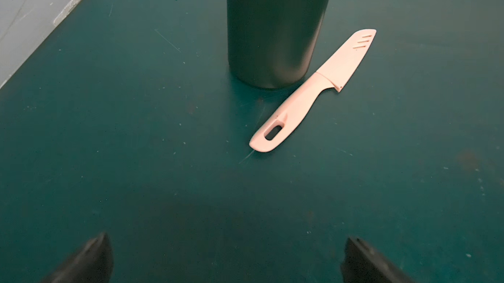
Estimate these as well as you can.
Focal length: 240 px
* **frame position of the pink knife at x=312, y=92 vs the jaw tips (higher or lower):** higher
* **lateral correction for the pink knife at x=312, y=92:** right
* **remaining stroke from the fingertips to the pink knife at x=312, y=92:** 0.14 m
